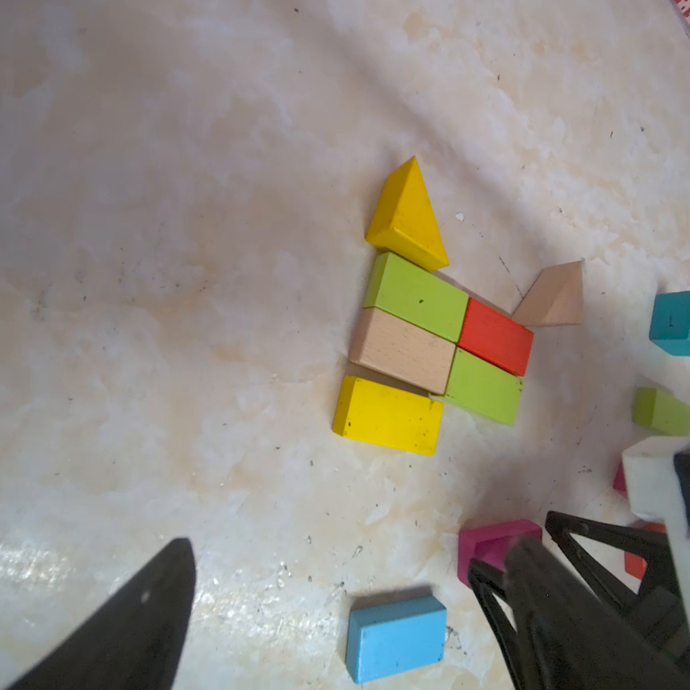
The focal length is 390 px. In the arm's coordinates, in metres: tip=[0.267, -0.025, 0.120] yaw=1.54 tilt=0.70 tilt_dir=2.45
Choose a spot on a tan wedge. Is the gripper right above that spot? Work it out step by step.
Tan wedge: at (555, 296)
Going straight down, the gripper lands at: (250, 462)
Gap right in the image ≈ 0.188 m
Gap up in the image ≈ 0.086 m
Image right, in the arm's axes = (cos(yaw), sin(yaw)) = (cos(1.54), sin(1.54)) = (0.031, 1.000)
Image up, in the arm's axes = (-sin(yaw), cos(yaw)) = (-1.000, 0.031)
Move = gap right × image right + gap up × image up = 0.188 × (0.031, 1.000) + 0.086 × (-1.000, 0.031) = (-0.080, 0.191) m
Target = tip + move = (0.267, -0.025) + (-0.080, 0.191) = (0.187, 0.166) m
Distance to move = √((-0.080)² + 0.191²) = 0.207 m
Lined up (within 0.02 m)? 0.207 ≥ 0.02, so no
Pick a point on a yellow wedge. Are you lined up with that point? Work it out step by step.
Yellow wedge: at (409, 215)
Going straight down, the gripper lands at: (250, 462)
Gap right in the image ≈ 0.072 m
Gap up in the image ≈ 0.117 m
Image right, in the arm's axes = (cos(yaw), sin(yaw)) = (cos(1.54), sin(1.54)) = (0.031, 1.000)
Image up, in the arm's axes = (-sin(yaw), cos(yaw)) = (-1.000, 0.031)
Move = gap right × image right + gap up × image up = 0.072 × (0.031, 1.000) + 0.117 × (-1.000, 0.031) = (-0.115, 0.076) m
Target = tip + move = (0.267, -0.025) + (-0.115, 0.076) = (0.152, 0.051) m
Distance to move = √((-0.115)² + 0.076²) = 0.138 m
Lined up (within 0.02 m)? 0.138 ≥ 0.02, so no
